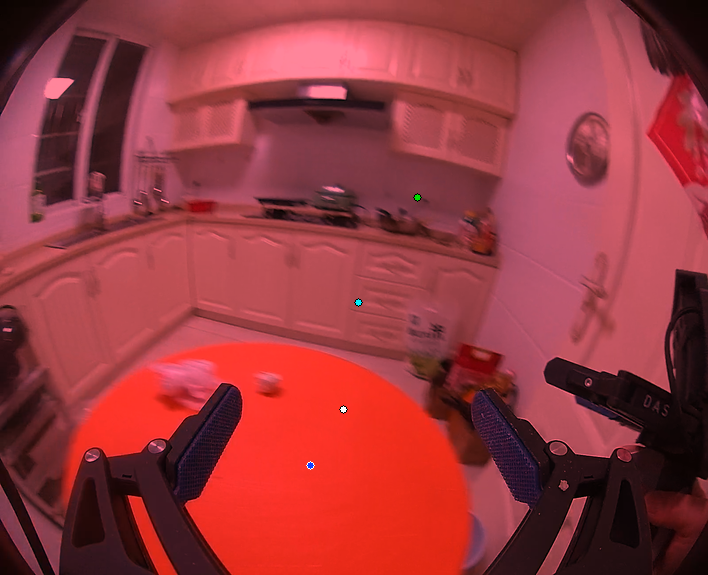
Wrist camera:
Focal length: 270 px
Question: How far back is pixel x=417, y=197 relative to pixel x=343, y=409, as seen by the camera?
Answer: 5.0 ft

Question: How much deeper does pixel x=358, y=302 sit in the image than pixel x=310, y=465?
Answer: 4.9 ft

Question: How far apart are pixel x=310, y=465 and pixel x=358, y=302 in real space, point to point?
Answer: 4.9 ft

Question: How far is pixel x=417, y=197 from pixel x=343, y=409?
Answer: 6.0 ft

